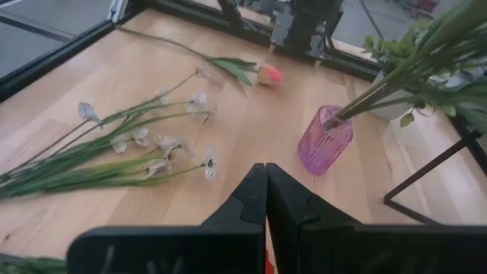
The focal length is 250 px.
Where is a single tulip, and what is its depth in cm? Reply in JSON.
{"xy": [268, 74], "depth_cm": 43.1}
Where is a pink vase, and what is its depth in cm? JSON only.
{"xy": [324, 141], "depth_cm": 28.7}
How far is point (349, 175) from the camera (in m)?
0.345
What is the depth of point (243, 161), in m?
0.317
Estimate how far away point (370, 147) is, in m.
0.398
